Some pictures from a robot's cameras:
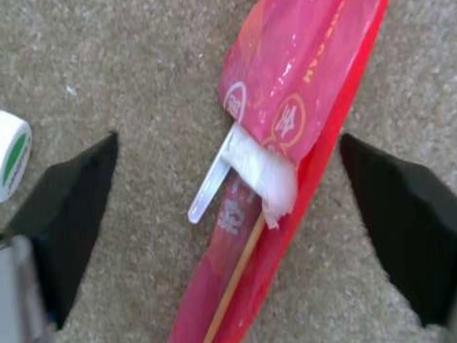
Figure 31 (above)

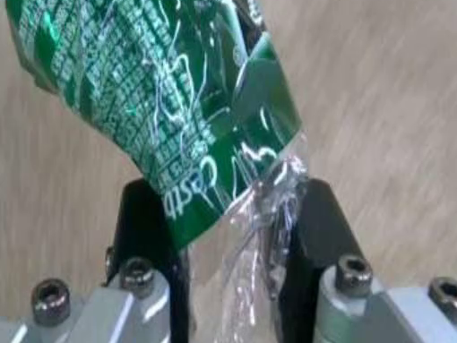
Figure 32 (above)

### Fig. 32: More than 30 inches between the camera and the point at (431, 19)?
No.

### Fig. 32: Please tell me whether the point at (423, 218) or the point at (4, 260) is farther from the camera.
The point at (423, 218).

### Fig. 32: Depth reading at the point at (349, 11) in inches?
15.4 inches.

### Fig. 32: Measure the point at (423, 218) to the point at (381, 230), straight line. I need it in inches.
1.3 inches.

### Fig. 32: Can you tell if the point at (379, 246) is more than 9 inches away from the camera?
Yes.

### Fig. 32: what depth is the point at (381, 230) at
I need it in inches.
12.5 inches.

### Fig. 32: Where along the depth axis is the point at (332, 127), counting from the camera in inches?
13.5 inches.

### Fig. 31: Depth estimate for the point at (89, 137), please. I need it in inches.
6.7 inches.

